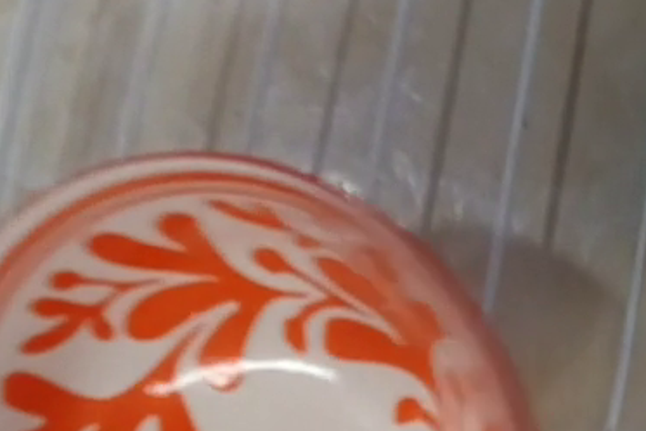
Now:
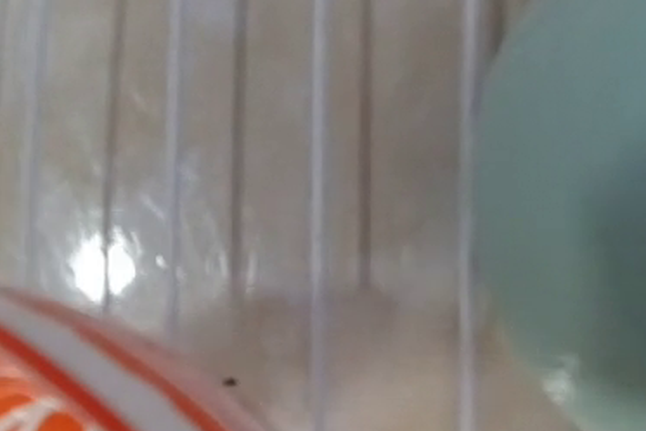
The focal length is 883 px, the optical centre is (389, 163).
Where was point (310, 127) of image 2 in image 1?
[524, 59]
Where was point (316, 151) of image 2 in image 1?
[525, 82]
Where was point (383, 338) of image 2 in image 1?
[560, 264]
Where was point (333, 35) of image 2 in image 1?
out of view
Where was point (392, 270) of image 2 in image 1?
[578, 202]
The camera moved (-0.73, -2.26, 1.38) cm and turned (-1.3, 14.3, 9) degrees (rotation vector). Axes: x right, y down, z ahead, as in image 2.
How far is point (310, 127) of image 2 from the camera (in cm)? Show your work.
Same point in image 1: (524, 59)
Lens distortion: small
With the camera's turn undone = (524, 59) rotated by (1.3, -14.3, -9) degrees = (284, 37)
Disparity in y = 37 − 127 = -90 px
Pixels from centre = 37 − 163 = -126 px
Depth = (focal length × move down − pixels from centre × move ahead) ÷ disparity = (883 × (-2.26) − (-126) × 1.38) ÷ (-90) = (-1995.58 − (-173.88)) ÷ (-90) = -1821.7 ÷ (-90) = 20.2 cm
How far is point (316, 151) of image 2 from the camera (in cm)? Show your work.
Same point in image 1: (525, 82)
Lens distortion: small
With the camera's turn undone = (525, 82) rotated by (1.3, -14.3, -9) degrees = (288, 59)
Disparity in y = 59 − 151 = -92 px
Pixels from centre = 59 − 163 = -104 px
Depth = (focal length × move down − pixels from centre × move ahead) ÷ disparity = (883 × (-2.26) − (-104) × 1.38) ÷ (-92) = (-1995.58 − (-143.52)) ÷ (-92) = -1852.06 ÷ (-92) = 20.1 cm
